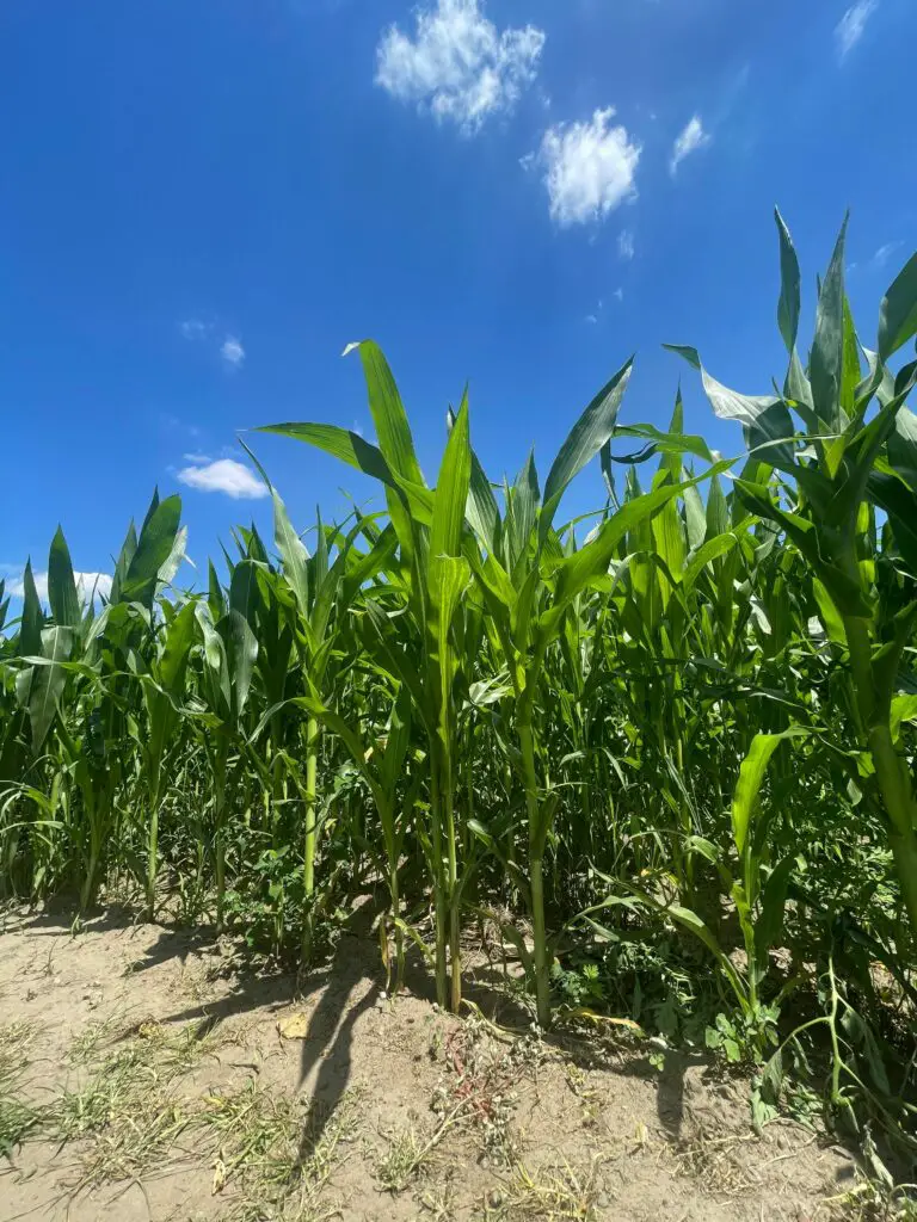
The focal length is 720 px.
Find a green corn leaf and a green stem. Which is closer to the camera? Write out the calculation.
Green corn leaf: at (829, 340), depth ≈ 147.8 cm
Green stem: at (536, 876), depth ≈ 168.9 cm
Compare the depths: 147.8 < 168.9
Closer: green corn leaf
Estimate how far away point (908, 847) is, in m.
1.370
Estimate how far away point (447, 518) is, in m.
1.624
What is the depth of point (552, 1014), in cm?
177.2
